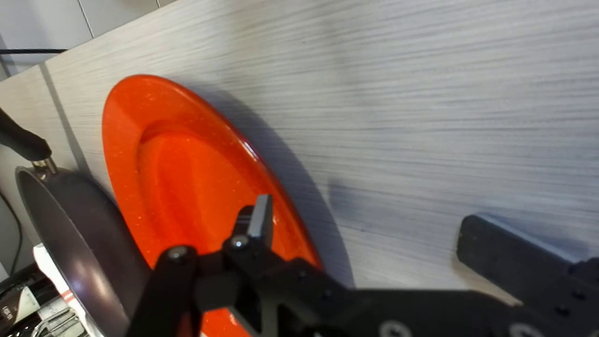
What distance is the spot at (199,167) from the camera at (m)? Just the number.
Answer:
0.259
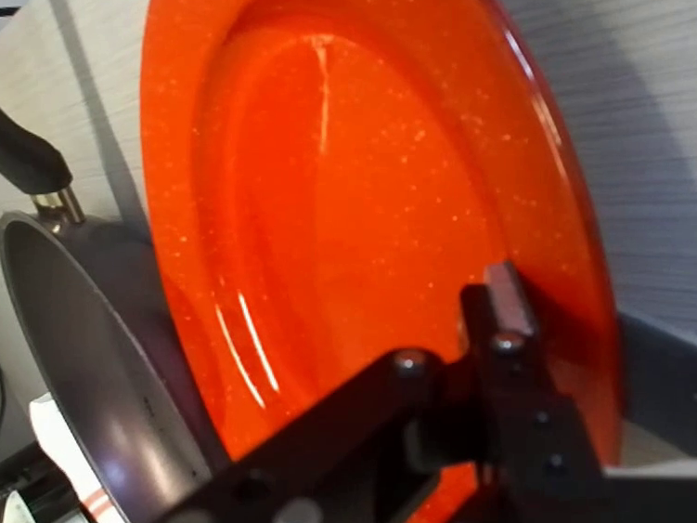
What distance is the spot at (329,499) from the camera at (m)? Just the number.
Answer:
0.099
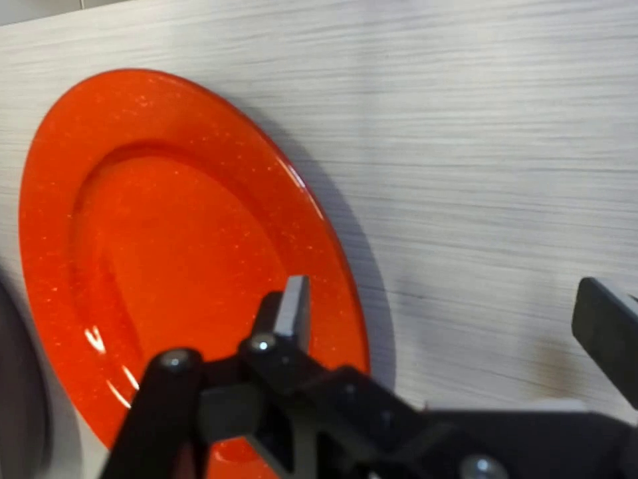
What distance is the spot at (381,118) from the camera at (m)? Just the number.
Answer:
0.198
